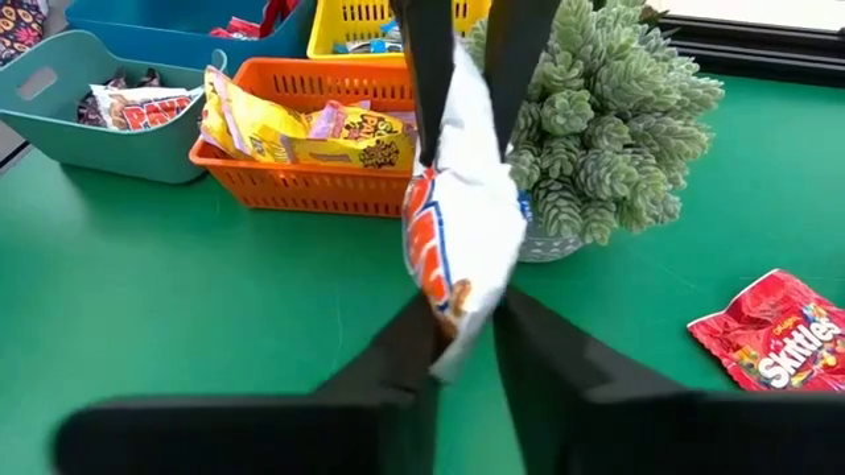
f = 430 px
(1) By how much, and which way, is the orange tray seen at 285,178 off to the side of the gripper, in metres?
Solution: About 0.094 metres to the left.
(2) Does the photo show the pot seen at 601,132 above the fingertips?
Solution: Yes.
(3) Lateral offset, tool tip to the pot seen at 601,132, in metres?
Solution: Estimate: 0.070 metres to the right.
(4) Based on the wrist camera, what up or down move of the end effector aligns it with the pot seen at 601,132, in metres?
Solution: I'd say 0.032 metres up.
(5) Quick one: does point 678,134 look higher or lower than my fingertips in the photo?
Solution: Point 678,134 is higher in the photo.
